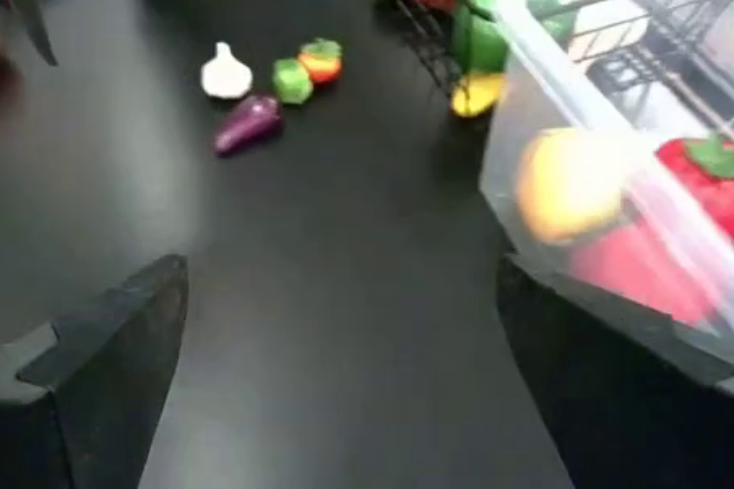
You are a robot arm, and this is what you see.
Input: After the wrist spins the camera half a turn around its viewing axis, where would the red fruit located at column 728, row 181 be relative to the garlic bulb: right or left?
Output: left
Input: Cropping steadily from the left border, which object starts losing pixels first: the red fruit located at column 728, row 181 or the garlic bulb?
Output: the garlic bulb
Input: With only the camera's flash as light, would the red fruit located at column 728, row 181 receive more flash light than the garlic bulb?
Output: yes
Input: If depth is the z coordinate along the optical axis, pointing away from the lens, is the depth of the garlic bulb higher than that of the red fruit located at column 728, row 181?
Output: yes
